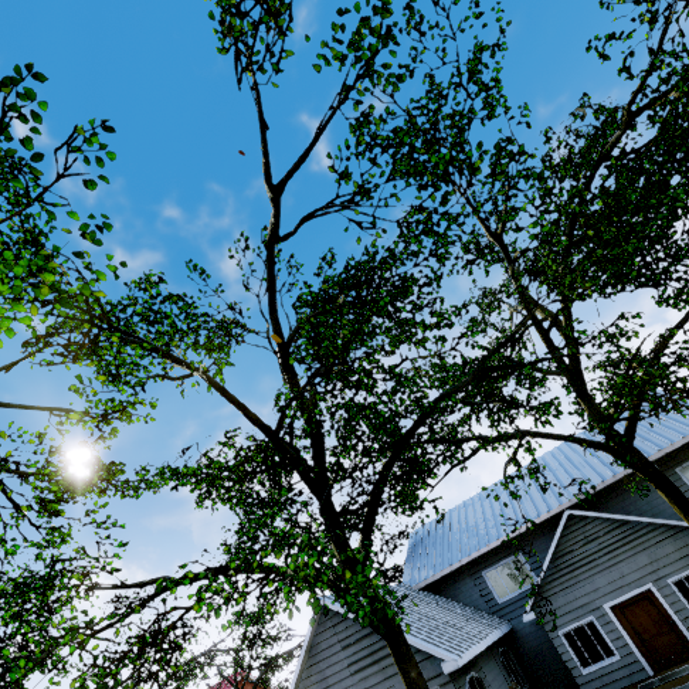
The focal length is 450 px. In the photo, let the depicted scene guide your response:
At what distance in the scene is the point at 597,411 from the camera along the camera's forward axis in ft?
42.9

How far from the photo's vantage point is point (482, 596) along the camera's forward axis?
1945cm

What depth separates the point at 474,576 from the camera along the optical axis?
1991 centimetres

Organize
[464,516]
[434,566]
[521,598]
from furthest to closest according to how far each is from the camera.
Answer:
[464,516]
[434,566]
[521,598]

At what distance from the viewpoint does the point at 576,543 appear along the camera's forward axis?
16171 mm

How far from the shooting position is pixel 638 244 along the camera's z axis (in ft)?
28.3

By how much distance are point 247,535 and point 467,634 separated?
27.6ft

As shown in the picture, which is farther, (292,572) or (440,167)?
(440,167)

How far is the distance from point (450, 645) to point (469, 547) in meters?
7.92

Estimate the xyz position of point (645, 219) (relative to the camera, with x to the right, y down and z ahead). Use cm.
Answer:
(508, -206, 801)

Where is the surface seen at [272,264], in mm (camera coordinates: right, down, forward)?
(-1543, -1655, 9919)

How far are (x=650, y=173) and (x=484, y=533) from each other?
1599 centimetres

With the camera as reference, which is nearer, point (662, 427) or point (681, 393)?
point (681, 393)

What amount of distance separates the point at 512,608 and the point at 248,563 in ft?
53.2

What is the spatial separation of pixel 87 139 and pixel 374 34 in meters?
4.46

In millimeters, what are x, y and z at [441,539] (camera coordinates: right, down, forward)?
(5112, 10367, 23095)

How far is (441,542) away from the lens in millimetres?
22778

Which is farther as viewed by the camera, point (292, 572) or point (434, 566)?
point (434, 566)

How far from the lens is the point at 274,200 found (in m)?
9.02

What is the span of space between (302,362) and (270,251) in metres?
2.42

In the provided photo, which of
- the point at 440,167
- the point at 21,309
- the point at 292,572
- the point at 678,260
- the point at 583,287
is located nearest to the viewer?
the point at 21,309

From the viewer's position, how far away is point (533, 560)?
1908 centimetres

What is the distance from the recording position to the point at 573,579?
1577cm
